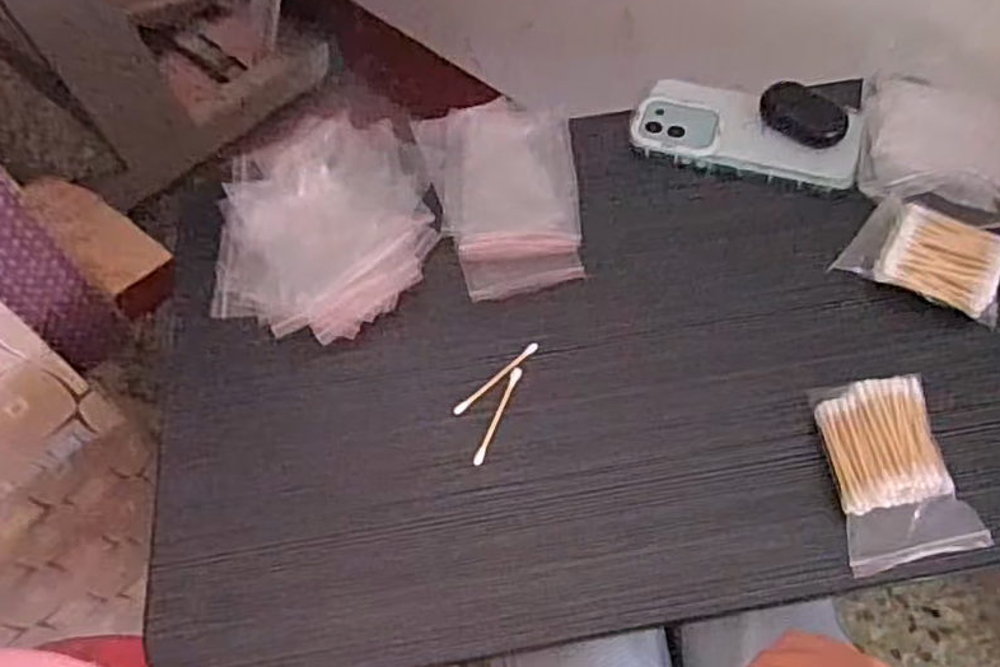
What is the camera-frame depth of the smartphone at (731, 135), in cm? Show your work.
Opposite edges: (631, 115), (860, 154)
Physical size across the view ≈ 16.9 cm
Size in the image = √((860 - 631)² + (154 - 115)²) = 232 px
Focal length ≈ 760 px
Depth = focal length × physical size / size in the image = 760 × 16.9 / 232 = 55.4 cm
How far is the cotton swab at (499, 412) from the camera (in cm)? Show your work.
Opposite edges: (520, 365), (474, 467)
Physical size across the view ≈ 6.9 cm
Size in the image = √((520 - 474)² + (467 - 365)²) = 112 px
Depth = focal length × physical size / size in the image = 760 × 6.9 / 112 = 46.8 cm
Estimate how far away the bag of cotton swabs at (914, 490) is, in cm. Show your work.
Opposite edges: (868, 379), (914, 564)
Physical size across the view ≈ 11.0 cm
Size in the image = √((914 - 868)² + (564 - 379)²) = 191 px
Depth = focal length × physical size / size in the image = 760 × 11.0 / 191 = 43.8 cm
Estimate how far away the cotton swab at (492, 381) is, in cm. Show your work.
Opposite edges: (453, 415), (538, 344)
Physical size across the view ≈ 7.1 cm
Size in the image = √((538 - 453)² + (415 - 344)²) = 111 px
Depth = focal length × physical size / size in the image = 760 × 7.1 / 111 = 48.6 cm
